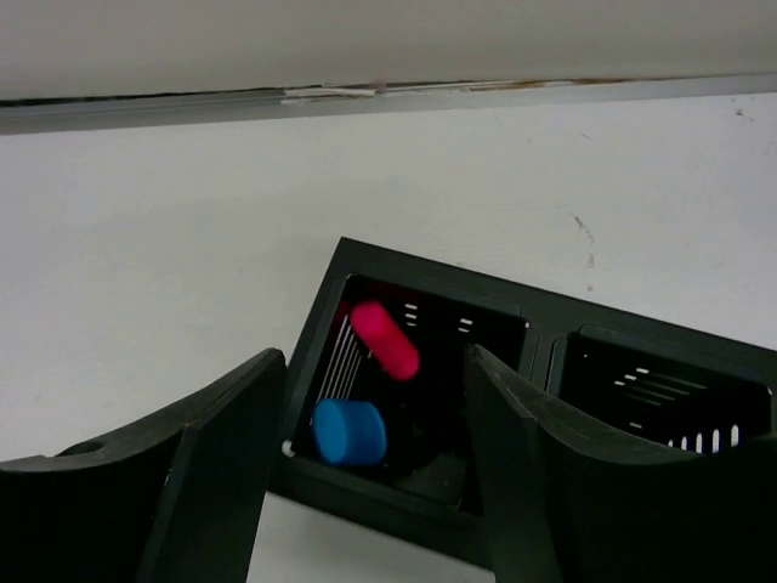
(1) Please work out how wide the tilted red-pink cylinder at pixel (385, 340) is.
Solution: Approximately 16 mm
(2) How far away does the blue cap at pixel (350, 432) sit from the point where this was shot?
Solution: Approximately 182 mm
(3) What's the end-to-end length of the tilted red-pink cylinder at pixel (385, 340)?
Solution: Approximately 40 mm
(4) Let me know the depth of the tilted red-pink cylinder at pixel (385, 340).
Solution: Approximately 206 mm
